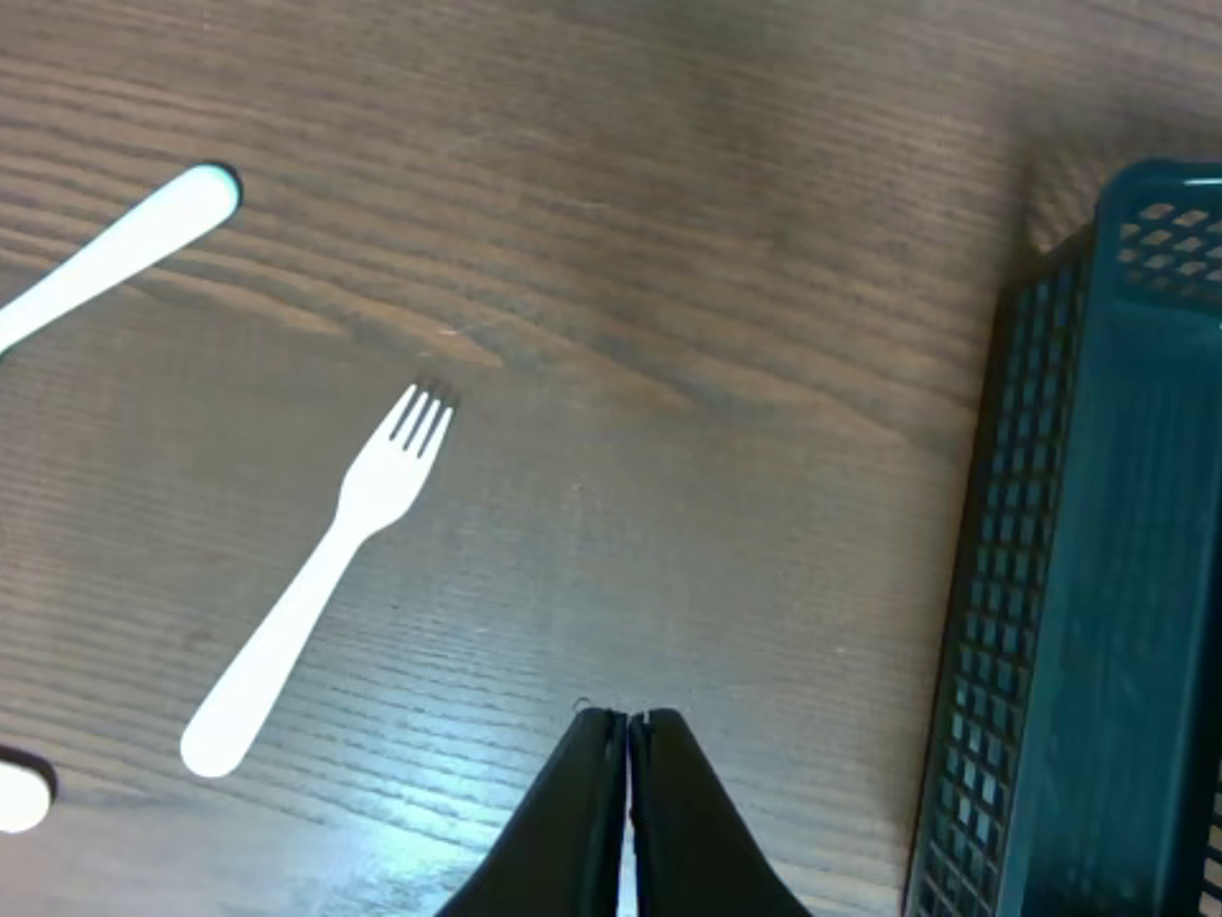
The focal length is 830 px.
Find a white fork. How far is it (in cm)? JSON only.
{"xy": [388, 472], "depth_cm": 30.9}
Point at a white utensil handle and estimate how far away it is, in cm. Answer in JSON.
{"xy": [230, 717], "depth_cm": 30.2}
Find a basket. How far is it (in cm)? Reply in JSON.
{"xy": [1174, 775], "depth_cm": 32.0}
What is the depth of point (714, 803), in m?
0.070
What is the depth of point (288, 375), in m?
0.312
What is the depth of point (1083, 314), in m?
0.248
